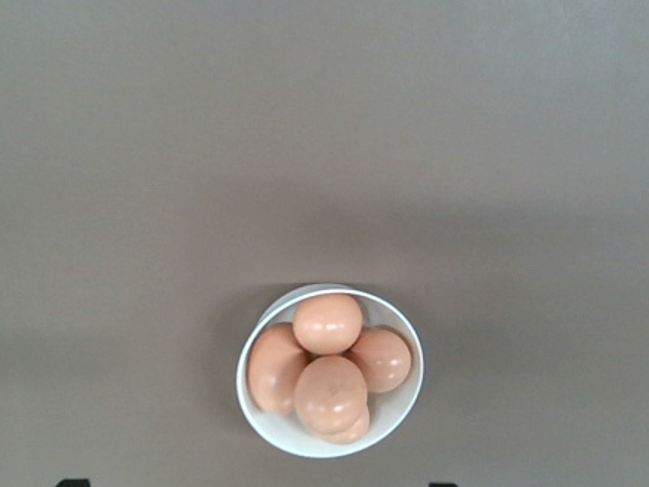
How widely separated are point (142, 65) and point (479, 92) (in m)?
0.204

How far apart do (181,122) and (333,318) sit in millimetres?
147

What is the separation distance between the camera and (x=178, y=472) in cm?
40.4

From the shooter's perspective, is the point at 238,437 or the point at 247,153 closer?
the point at 247,153

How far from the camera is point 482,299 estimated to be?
1.340ft

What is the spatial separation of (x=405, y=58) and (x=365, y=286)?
146 mm

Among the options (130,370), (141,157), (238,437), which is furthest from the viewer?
(238,437)

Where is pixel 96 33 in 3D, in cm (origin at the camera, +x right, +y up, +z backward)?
(-12.7, 11.7, -32.1)

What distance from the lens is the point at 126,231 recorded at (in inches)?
13.88

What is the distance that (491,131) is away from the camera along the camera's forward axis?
1.236ft

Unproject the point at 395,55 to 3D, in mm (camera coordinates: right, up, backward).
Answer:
(42, 112, -354)

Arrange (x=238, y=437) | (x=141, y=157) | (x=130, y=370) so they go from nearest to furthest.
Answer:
1. (x=141, y=157)
2. (x=130, y=370)
3. (x=238, y=437)

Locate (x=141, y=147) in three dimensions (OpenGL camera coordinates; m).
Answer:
(-0.109, 0.057, -0.341)

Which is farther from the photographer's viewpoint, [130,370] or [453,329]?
[453,329]

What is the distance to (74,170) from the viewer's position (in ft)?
1.108

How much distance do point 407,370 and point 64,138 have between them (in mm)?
250

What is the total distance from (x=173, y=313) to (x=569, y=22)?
1.014 feet

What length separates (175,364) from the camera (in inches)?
15.03

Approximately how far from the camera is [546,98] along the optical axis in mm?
377

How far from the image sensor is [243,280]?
374 millimetres

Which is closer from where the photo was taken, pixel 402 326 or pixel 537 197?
pixel 402 326

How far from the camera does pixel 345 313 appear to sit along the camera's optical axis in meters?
0.343

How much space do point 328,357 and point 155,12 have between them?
0.220m
